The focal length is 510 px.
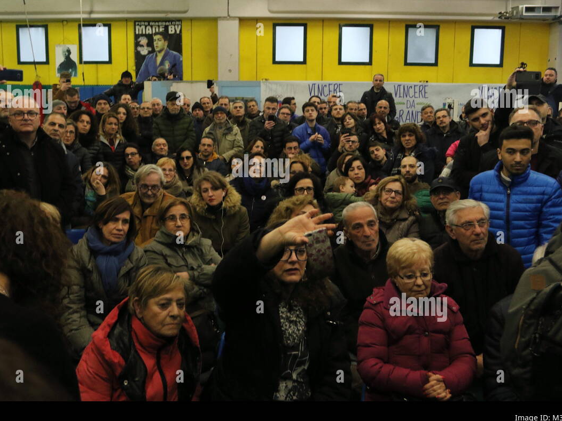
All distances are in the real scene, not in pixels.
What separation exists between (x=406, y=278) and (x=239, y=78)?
474 inches

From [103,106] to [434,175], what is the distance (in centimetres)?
463

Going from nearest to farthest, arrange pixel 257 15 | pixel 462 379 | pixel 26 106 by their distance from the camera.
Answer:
pixel 462 379, pixel 26 106, pixel 257 15

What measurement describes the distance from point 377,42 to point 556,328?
529 inches

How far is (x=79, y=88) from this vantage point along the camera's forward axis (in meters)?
13.4

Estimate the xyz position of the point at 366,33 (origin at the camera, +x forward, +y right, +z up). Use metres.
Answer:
(13.87, 2.35, 4.85)

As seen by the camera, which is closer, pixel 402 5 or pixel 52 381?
pixel 52 381

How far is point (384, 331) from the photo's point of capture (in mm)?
2333

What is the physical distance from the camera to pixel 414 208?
3.66m

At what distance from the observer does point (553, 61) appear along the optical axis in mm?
14018

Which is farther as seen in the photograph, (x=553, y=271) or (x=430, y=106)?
(x=430, y=106)

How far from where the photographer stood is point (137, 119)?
734 cm

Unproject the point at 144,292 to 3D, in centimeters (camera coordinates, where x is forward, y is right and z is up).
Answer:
(218, -59, -35)

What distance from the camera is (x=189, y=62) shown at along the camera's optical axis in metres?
13.8

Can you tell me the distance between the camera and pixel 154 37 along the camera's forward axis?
13.6 metres

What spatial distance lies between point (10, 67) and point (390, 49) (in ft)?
34.7

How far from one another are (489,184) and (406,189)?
544mm

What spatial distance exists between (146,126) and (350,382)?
5.85m

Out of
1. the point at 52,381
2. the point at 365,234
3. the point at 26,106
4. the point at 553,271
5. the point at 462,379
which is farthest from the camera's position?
the point at 26,106

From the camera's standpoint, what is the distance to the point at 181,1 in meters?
13.2

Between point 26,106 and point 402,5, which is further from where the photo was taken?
point 402,5

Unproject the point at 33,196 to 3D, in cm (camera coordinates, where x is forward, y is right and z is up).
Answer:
(363, -181, 10)

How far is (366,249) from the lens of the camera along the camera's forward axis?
2977 mm
